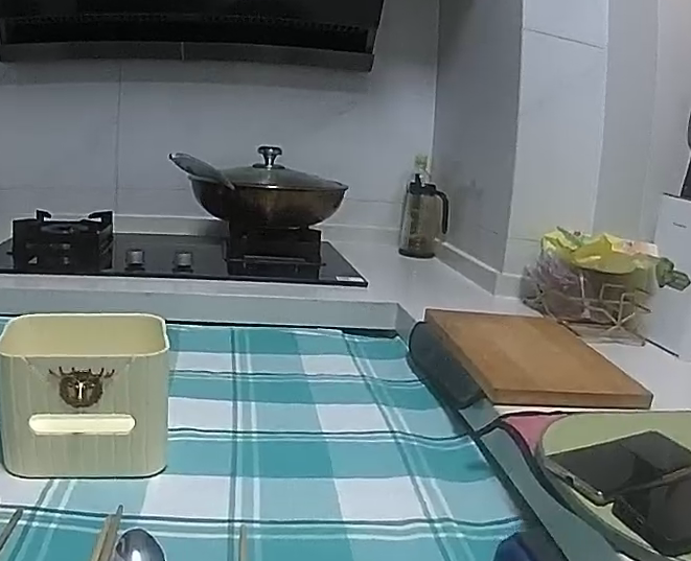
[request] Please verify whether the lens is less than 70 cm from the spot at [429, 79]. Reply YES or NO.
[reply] NO
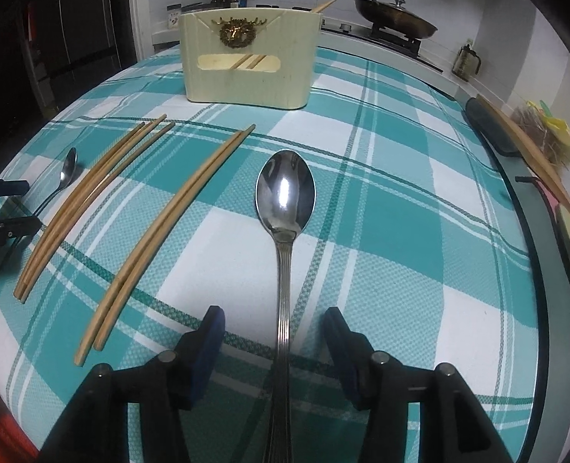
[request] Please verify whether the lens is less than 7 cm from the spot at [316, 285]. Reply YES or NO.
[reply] NO
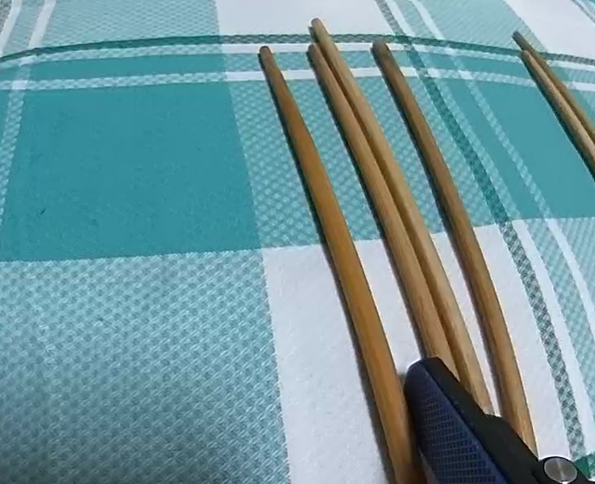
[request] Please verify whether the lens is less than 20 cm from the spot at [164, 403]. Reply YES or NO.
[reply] YES
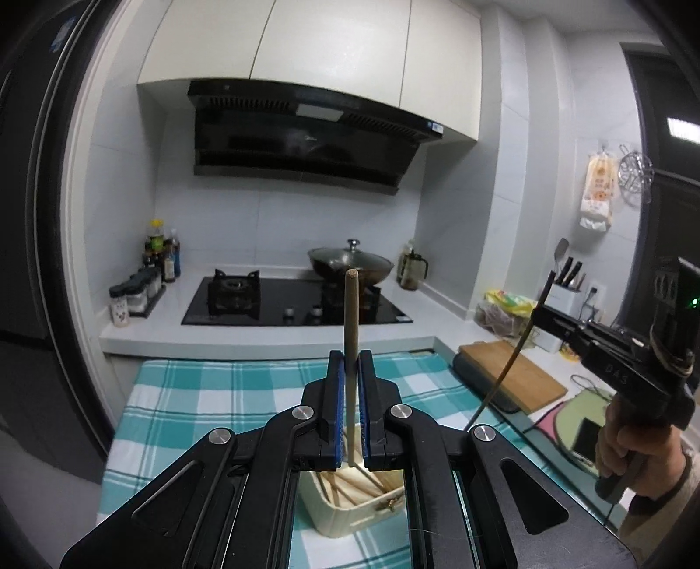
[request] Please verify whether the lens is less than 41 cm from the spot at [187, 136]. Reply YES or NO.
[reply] NO
